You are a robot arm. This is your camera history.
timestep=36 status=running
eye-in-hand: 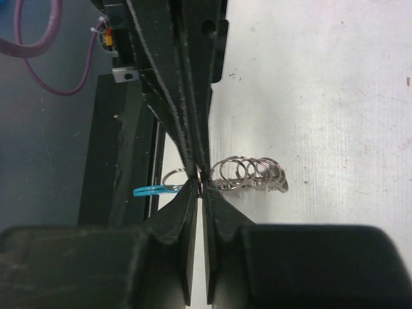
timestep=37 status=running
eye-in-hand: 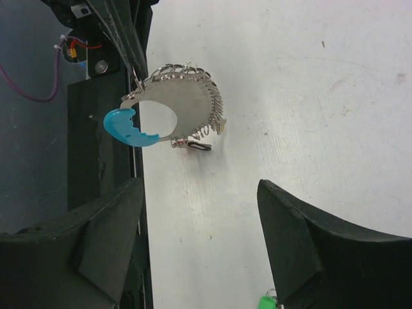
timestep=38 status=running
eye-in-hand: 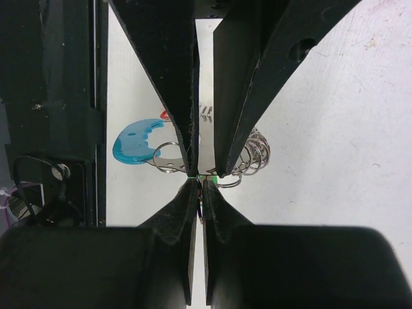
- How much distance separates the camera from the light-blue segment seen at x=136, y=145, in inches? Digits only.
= 7.9
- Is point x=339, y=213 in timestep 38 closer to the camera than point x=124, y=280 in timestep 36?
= Nope.
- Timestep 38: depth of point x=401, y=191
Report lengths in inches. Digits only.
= 16.3
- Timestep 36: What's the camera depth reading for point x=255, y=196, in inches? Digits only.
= 14.3
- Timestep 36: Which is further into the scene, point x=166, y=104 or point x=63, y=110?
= point x=63, y=110
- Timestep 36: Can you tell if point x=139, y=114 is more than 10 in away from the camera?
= Yep.
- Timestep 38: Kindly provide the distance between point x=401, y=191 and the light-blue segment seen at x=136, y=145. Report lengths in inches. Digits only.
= 17.4
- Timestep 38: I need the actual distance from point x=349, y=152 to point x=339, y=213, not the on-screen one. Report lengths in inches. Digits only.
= 4.4
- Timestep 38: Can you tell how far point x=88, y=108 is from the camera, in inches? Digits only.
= 14.9
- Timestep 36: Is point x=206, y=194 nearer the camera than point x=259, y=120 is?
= Yep.
